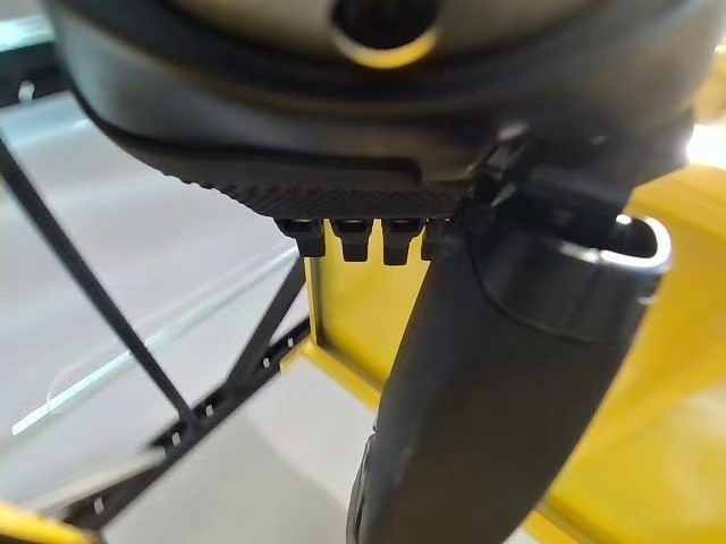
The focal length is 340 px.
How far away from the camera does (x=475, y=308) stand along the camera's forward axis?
6.0 centimetres

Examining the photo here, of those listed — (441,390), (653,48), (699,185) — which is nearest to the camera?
(653,48)

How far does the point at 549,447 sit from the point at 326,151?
7.0 cm

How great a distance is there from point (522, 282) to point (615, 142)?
2.6cm

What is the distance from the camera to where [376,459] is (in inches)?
3.52

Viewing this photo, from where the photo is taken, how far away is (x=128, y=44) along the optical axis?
0.047m

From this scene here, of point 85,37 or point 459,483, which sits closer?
point 85,37

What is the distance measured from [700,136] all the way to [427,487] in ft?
0.739

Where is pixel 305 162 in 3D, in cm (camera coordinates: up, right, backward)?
(2.2, -1.3, -6.2)

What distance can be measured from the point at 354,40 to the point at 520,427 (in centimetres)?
7.1

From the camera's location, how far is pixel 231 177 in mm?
66

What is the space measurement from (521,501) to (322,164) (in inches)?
3.27

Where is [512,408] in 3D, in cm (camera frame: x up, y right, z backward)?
(-2.3, 2.5, -6.4)

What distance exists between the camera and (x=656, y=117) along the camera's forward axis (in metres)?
0.051

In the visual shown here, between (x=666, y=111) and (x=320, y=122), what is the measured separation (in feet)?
0.171

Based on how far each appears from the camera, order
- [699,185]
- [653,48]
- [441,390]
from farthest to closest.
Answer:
[699,185]
[441,390]
[653,48]

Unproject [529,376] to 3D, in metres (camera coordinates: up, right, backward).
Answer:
(-0.016, 0.026, -0.061)

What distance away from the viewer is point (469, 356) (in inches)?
2.48

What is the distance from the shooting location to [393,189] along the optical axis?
2.66 inches

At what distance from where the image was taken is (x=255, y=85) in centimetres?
5.2

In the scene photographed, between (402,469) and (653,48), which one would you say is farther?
(402,469)

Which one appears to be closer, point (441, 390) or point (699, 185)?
point (441, 390)

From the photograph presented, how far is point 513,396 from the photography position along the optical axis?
0.207 ft
